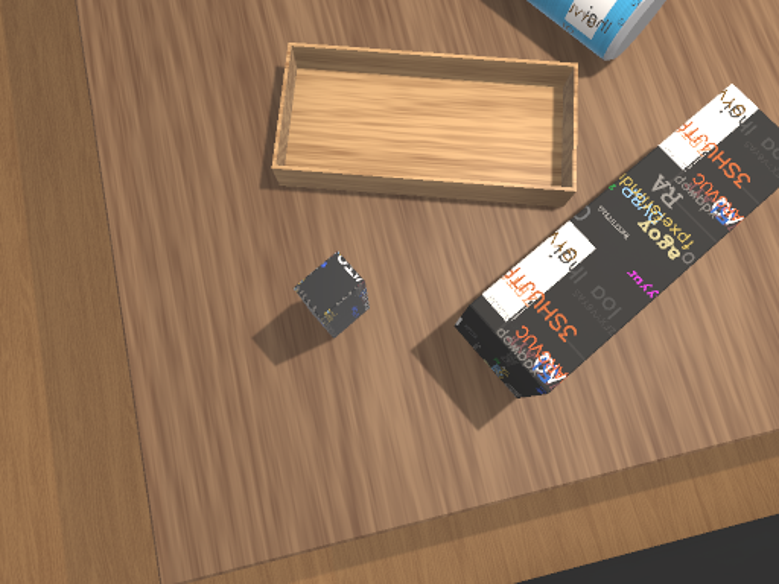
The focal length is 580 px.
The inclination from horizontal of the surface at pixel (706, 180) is 0°.
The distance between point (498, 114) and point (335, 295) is 18.9 cm.
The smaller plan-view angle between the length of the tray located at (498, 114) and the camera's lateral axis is 5°.
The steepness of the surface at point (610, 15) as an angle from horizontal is 59°.
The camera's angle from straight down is 12°.
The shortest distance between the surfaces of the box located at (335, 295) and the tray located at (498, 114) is 6.3 cm.
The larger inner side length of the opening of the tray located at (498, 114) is 18.4 cm.
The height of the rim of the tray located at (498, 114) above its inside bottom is 2.5 cm.
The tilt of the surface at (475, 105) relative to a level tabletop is 0°.
